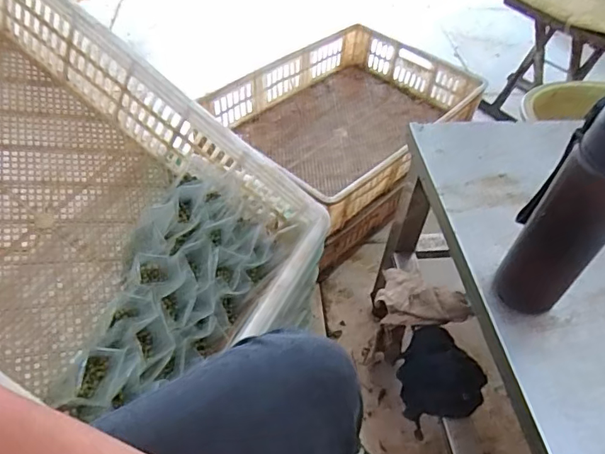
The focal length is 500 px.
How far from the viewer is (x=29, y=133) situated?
2.482 feet

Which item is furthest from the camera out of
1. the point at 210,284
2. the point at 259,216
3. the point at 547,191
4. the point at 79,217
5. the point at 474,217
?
the point at 259,216

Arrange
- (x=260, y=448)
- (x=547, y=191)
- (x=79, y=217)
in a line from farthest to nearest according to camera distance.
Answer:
(x=79, y=217)
(x=547, y=191)
(x=260, y=448)

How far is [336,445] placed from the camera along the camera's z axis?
16.39 inches

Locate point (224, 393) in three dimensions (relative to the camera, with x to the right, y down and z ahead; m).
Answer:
(-0.062, 0.132, 0.403)

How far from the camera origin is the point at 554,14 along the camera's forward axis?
1294mm

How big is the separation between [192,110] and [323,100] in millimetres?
597

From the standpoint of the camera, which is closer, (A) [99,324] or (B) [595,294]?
(B) [595,294]

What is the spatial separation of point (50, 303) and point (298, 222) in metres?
0.367

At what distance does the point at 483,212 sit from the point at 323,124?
2.157ft

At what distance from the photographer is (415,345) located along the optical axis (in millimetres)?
749

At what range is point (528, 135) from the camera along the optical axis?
2.304ft

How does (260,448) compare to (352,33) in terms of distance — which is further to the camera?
(352,33)

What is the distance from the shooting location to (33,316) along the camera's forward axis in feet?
2.170

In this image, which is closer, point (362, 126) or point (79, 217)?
point (79, 217)

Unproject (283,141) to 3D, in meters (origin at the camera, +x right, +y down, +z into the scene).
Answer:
(-0.044, -0.197, 1.154)

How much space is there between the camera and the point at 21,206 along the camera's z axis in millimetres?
711

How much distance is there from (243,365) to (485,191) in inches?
15.16

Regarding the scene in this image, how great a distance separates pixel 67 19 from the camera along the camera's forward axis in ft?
2.386

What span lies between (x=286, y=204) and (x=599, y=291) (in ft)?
1.429

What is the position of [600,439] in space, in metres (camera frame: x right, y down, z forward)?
(0.252, 0.179, 0.435)

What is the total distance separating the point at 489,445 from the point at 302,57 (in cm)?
94.8

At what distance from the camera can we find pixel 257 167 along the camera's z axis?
757mm
